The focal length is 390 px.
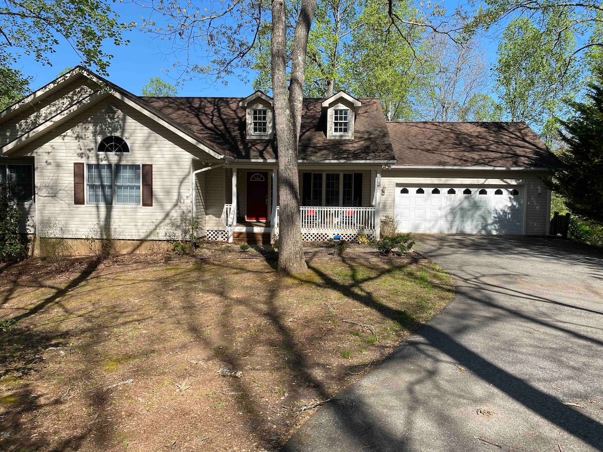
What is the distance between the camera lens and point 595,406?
3.88 meters

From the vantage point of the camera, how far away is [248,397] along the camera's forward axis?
13.9ft

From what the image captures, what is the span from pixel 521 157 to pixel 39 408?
1895 cm

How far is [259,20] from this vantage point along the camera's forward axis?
39.7 ft

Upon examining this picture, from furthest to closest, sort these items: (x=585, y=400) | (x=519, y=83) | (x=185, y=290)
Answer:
(x=519, y=83), (x=185, y=290), (x=585, y=400)

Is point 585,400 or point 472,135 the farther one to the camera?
point 472,135

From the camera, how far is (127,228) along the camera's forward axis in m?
12.9

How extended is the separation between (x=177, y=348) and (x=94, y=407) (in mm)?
1611

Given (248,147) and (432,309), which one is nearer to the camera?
(432,309)

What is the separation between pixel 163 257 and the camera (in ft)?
39.8

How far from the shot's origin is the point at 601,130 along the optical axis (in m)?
12.7

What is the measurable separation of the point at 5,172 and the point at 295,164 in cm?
1080

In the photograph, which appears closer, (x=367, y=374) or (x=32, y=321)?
(x=367, y=374)

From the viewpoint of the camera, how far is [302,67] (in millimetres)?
9641

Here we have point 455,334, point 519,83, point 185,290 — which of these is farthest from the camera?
point 519,83

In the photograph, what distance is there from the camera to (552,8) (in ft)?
57.6

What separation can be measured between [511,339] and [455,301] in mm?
1880

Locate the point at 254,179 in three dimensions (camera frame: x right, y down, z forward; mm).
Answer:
(-2023, -1980, 16438)

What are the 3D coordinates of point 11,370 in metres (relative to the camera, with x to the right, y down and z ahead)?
(-3.99, 1.99, 5.31)

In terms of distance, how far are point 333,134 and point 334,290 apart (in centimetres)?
918

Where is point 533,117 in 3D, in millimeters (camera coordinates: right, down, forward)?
(17863, -8362, 29656)

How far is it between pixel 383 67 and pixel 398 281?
24.4 metres

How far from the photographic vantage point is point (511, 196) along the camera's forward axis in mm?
17125
